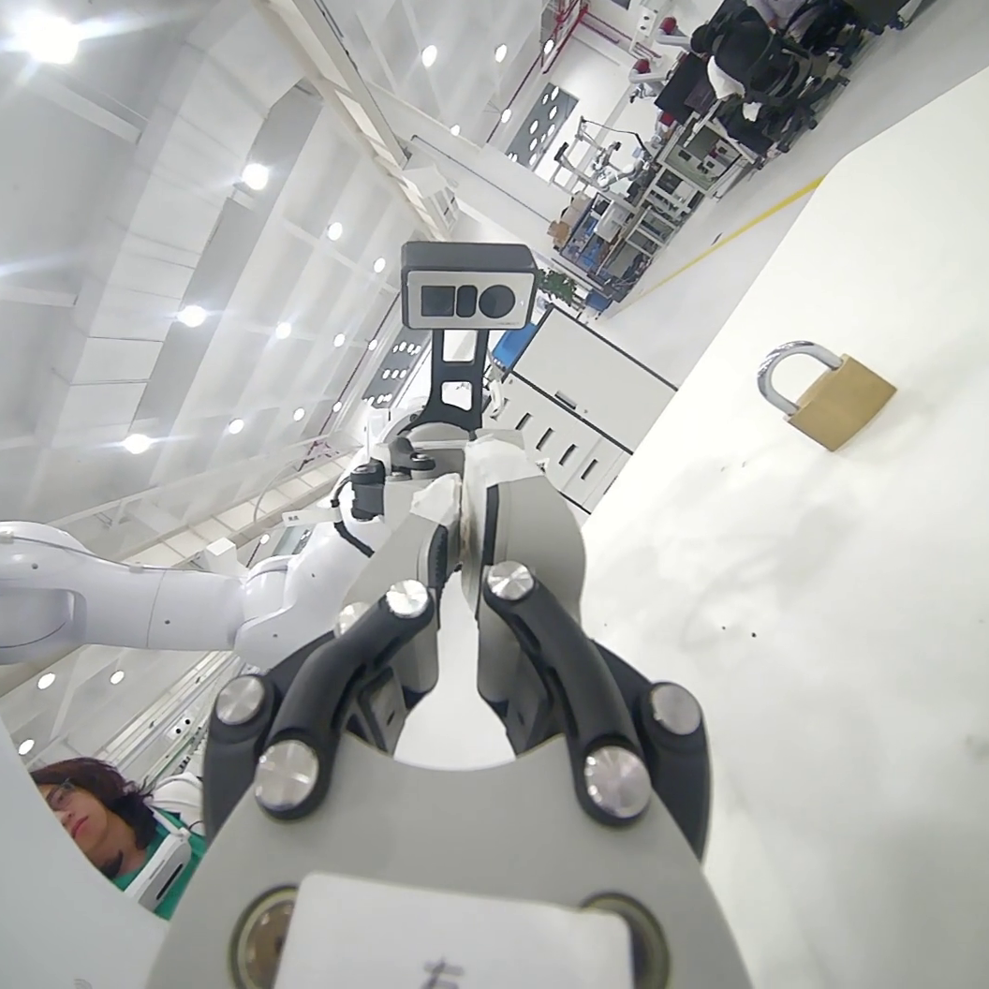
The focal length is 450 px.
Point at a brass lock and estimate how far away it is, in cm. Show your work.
Position in the image: (840, 403)
Edges: (794, 427), (844, 355)
Size in the image = √((844 - 794)² + (427 - 355)²) = 88 px
True size ≈ 4.4 cm
Distance from the camera = focal length · true size / size in the image = 450 · 4.4 / 88 = 22.5 cm
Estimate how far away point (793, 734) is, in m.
0.171
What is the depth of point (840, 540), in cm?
20.5
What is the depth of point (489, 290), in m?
0.218
